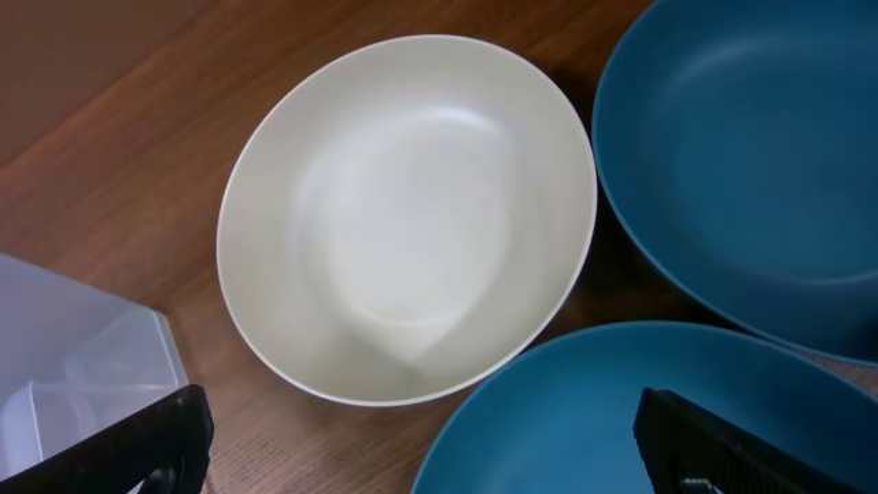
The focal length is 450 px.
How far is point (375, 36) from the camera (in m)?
0.335
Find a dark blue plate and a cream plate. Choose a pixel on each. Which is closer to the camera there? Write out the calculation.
Dark blue plate: pixel (583, 417), depth ≈ 20.6 cm
Cream plate: pixel (413, 221), depth ≈ 27.2 cm
Depths: 20.6 < 27.2
Closer: dark blue plate
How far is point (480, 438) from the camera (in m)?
0.194
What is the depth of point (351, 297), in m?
0.265
